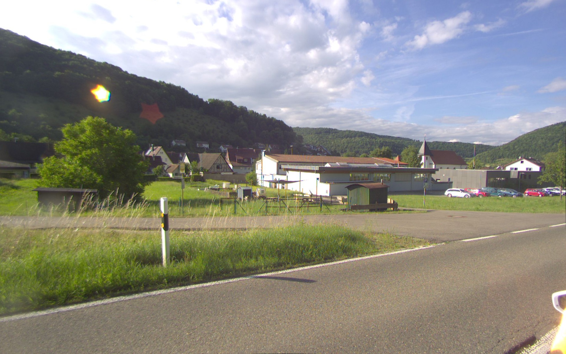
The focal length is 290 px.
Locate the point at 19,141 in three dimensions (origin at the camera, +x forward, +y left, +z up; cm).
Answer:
(7088, 6498, 887)

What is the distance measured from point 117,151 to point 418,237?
3090 centimetres

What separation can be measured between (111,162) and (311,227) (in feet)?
96.3

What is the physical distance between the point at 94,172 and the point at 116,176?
2086 millimetres

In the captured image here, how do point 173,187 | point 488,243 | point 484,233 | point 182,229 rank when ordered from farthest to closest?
point 173,187
point 182,229
point 484,233
point 488,243

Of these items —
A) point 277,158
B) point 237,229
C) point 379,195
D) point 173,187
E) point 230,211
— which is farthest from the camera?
point 277,158

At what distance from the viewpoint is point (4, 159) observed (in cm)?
6517

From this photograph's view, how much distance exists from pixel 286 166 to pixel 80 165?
39.4m

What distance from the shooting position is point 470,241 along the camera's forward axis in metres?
6.92

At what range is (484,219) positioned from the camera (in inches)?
471

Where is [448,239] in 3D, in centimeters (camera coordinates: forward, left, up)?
(716, -403, -144)

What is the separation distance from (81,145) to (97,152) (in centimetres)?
257

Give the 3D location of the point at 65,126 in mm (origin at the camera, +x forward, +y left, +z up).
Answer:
(28852, 21852, 4973)

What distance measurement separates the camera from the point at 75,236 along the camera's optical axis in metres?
10.1

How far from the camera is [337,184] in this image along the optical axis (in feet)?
167

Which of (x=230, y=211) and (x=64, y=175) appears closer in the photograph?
(x=230, y=211)

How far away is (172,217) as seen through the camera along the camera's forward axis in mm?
15221

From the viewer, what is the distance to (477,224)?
10.2 meters

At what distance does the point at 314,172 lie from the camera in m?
53.2

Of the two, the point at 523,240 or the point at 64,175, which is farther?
the point at 64,175

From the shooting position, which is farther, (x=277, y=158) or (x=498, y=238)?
(x=277, y=158)

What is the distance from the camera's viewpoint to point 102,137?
30867 millimetres

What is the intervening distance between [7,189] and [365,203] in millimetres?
46081
